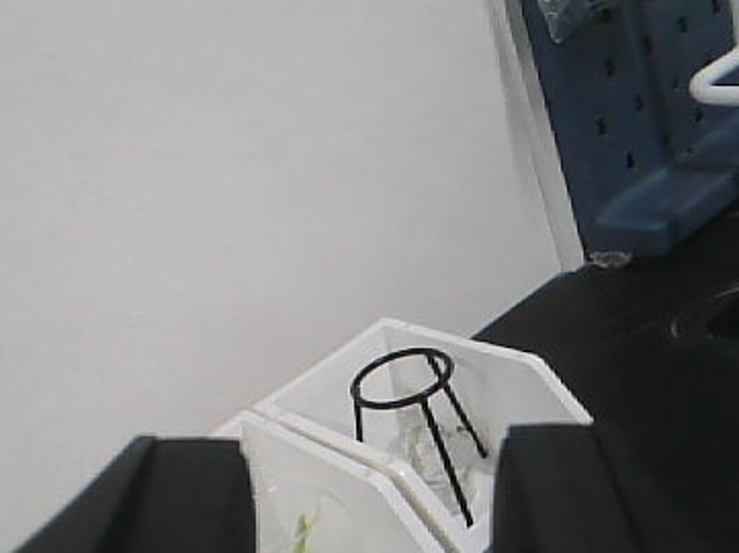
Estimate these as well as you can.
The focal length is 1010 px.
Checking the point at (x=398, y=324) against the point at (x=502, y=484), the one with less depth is the point at (x=502, y=484).
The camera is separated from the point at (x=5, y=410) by 787 mm.
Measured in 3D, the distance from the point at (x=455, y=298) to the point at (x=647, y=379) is 229 mm.
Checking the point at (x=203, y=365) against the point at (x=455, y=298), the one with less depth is the point at (x=203, y=365).
